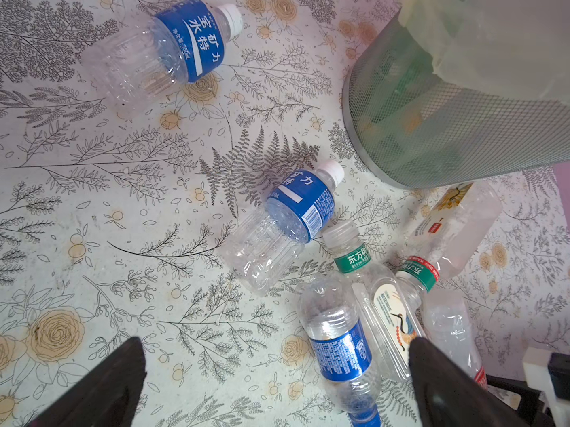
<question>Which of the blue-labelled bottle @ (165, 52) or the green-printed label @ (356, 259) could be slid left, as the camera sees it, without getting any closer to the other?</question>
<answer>the blue-labelled bottle</answer>
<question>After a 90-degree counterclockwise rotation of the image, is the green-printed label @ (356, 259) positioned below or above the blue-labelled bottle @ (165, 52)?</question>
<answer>above</answer>
